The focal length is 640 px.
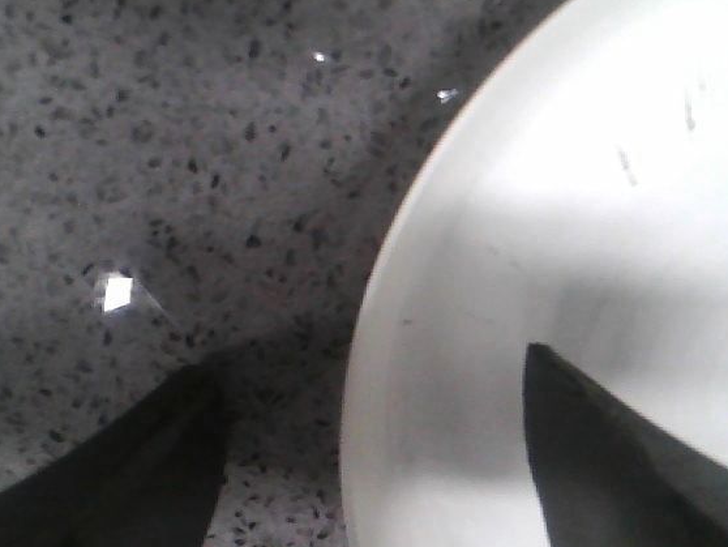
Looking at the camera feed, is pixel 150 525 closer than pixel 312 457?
Yes

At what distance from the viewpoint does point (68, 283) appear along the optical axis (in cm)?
11.6

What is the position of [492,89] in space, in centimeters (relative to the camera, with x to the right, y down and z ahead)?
(2.2, -3.2, 11.0)

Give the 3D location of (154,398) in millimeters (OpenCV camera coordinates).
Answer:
(-33, 20, 102)

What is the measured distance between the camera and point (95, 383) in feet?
0.392

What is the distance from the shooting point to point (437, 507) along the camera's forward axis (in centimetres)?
12.5

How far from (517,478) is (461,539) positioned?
0.016 m

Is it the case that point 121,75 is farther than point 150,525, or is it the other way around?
point 121,75

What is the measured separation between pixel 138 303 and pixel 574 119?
0.281 feet

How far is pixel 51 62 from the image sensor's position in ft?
0.356

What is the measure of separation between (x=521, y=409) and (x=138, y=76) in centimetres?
9.3

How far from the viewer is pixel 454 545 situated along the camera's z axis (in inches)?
4.98

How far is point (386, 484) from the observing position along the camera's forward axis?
0.122m

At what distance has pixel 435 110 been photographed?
0.115 metres

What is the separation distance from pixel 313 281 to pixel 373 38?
0.045 meters

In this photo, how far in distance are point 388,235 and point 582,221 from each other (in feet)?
0.121

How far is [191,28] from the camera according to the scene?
0.109 metres

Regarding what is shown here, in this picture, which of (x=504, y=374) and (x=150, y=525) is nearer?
(x=150, y=525)

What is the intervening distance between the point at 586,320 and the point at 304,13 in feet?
0.254

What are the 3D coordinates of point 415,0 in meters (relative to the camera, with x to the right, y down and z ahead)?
(0.009, -0.048, 0.111)

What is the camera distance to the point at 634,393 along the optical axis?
127 millimetres
